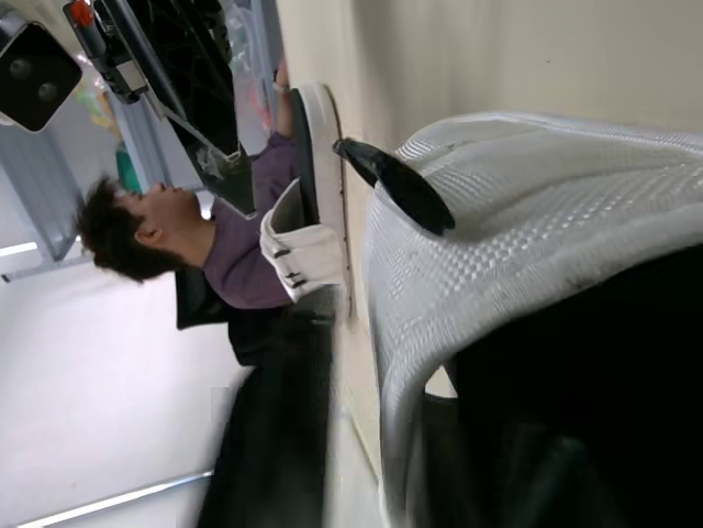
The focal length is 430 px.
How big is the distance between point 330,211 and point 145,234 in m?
0.686

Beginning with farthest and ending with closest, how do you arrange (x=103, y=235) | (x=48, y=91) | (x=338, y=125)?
(x=103, y=235) → (x=338, y=125) → (x=48, y=91)

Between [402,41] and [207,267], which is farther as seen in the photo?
[207,267]

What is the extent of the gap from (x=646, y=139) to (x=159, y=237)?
96.9 cm

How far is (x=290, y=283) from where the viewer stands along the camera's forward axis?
0.422m

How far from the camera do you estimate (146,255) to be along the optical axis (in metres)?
0.927

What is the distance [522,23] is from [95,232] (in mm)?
985

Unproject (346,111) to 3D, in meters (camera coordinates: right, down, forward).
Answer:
(-0.005, -0.111, 0.314)

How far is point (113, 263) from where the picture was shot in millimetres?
920

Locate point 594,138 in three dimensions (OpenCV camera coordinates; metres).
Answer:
(0.050, -0.026, 0.089)

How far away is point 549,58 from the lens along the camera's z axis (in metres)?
0.108

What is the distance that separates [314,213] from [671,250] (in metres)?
0.346

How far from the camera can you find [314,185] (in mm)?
371

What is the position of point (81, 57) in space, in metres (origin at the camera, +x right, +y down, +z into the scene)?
(-0.128, -0.097, 0.200)

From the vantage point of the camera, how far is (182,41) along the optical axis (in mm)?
144

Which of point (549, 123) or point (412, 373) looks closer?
point (412, 373)

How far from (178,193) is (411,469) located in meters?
0.966

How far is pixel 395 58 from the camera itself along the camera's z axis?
0.208m

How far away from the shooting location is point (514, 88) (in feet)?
0.406

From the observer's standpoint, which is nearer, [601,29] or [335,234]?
[601,29]

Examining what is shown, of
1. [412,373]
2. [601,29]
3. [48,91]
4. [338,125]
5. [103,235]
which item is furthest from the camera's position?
[103,235]

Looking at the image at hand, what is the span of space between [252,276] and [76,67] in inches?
29.82

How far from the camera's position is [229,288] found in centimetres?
94.1
